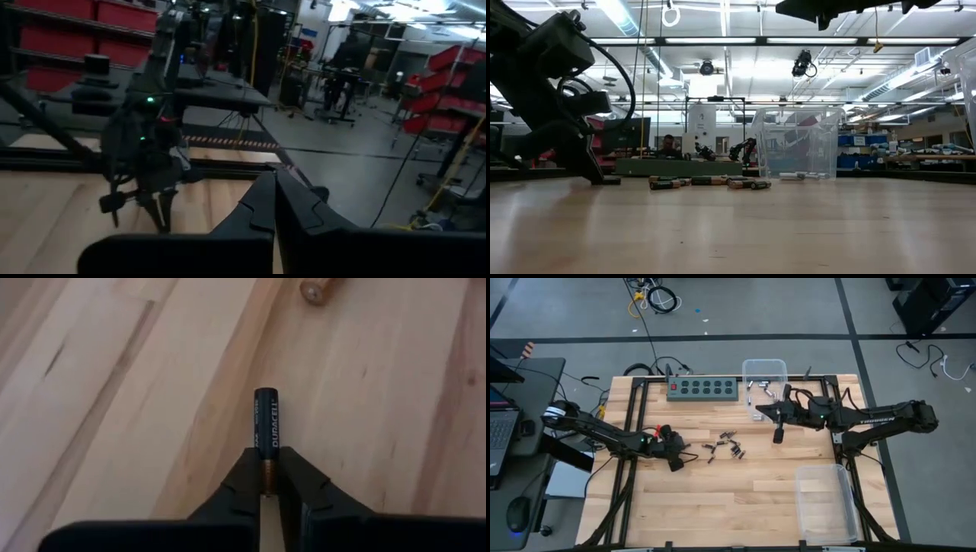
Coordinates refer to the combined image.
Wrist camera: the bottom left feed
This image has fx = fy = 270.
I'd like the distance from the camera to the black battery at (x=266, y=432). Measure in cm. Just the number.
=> 10.3
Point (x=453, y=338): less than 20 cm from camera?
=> Yes.
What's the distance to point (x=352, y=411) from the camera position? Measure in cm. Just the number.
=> 11.0
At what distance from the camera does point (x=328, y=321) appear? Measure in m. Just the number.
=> 0.124
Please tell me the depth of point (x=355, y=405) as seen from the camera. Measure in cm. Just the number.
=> 11.1
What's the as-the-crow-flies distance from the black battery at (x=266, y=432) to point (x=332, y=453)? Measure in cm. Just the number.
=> 2.8
